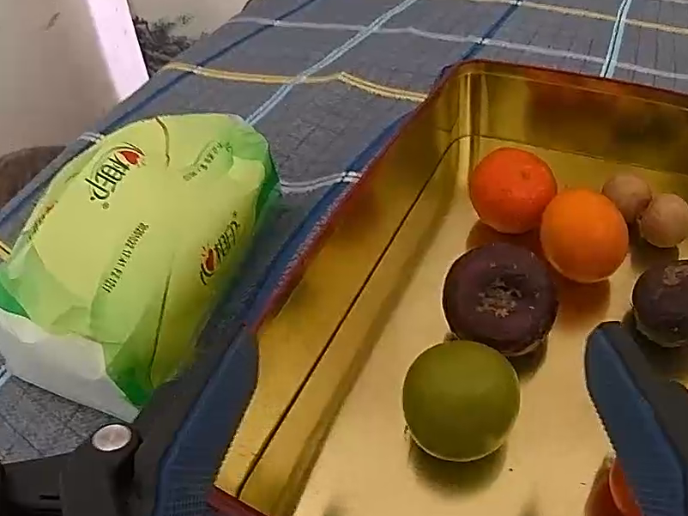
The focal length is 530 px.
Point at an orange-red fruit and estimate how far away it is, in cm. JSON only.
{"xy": [513, 185], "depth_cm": 22.1}
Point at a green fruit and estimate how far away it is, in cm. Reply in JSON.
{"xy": [461, 394], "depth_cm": 14.2}
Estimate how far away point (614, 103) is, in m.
0.257
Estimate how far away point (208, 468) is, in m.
0.078
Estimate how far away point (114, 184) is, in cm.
17.4
